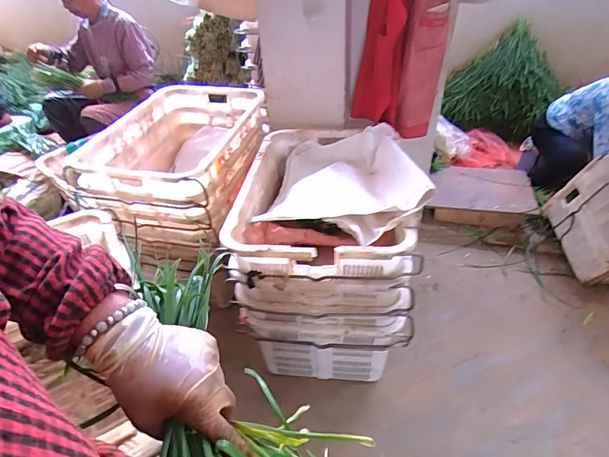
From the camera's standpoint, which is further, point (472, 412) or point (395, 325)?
point (472, 412)

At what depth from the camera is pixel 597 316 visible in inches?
57.01

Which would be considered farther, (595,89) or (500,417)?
(595,89)

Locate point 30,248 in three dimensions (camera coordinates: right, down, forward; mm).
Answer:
(-244, 18, 344)

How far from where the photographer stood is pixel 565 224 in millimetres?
1608

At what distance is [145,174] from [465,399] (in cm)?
119.9

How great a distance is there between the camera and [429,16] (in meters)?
1.30

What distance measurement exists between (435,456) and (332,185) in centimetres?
84.7

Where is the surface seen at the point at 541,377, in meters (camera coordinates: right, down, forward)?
(0.783, 0.491, 1.262)

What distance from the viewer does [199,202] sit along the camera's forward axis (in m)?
1.13

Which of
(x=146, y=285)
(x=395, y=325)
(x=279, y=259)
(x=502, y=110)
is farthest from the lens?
(x=502, y=110)

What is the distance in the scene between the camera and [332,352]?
116.4cm

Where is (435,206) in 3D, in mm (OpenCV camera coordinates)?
(617, -103, 1794)

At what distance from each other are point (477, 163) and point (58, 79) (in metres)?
2.30

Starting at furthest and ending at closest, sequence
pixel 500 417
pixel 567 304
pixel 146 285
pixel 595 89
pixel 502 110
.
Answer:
1. pixel 502 110
2. pixel 595 89
3. pixel 567 304
4. pixel 500 417
5. pixel 146 285

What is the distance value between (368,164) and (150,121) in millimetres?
855

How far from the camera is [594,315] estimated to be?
1.45 meters

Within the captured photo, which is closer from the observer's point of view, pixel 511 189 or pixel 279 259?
pixel 279 259

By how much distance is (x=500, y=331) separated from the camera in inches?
55.38

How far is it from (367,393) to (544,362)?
62.0 cm

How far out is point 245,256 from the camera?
90.9cm

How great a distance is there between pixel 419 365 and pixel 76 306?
122.0 cm

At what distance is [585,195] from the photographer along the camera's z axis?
58.96 inches
